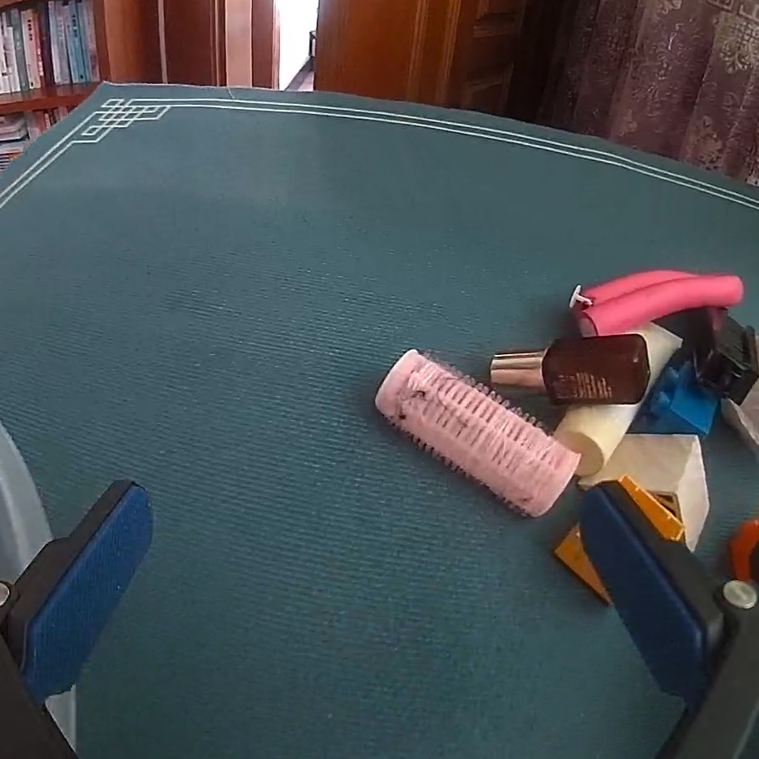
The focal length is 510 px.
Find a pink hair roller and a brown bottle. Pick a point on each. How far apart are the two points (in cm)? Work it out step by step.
Pink hair roller: pixel (437, 406), depth ≈ 16.5 cm
Brown bottle: pixel (580, 367), depth ≈ 16.8 cm
Difference in the image plane ≈ 5.3 cm
Depth difference = 16.8 - 16.5 = 0.3 cm
Straight-line distance = √(difference in the image plane² + depth difference²) = √(5.3² + 0.3²) = 5.3 cm
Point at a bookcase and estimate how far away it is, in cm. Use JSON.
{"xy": [109, 45], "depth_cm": 77.0}
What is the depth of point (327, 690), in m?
0.12
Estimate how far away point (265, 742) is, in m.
0.11
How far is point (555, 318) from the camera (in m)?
0.23
